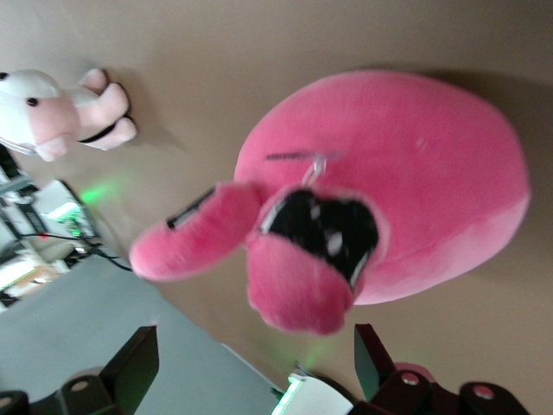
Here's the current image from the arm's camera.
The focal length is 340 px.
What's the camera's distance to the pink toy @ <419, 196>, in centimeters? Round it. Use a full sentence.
The z-distance from the camera to the pink toy @ <419, 196> is 16 centimeters.
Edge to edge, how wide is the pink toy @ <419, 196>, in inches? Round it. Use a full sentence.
The true width of the pink toy @ <419, 196> is 5 inches.
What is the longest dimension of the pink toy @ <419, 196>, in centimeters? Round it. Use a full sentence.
Based on the photo, the length of the pink toy @ <419, 196> is estimated at 21 centimeters.
